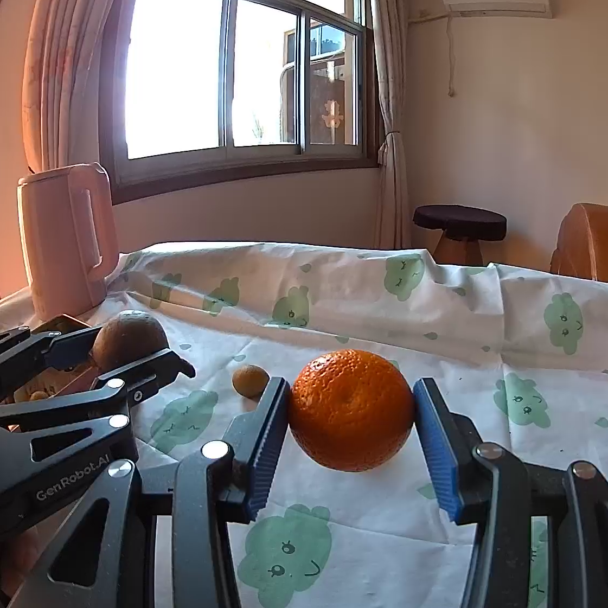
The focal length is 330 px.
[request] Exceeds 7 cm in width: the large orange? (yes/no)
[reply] no
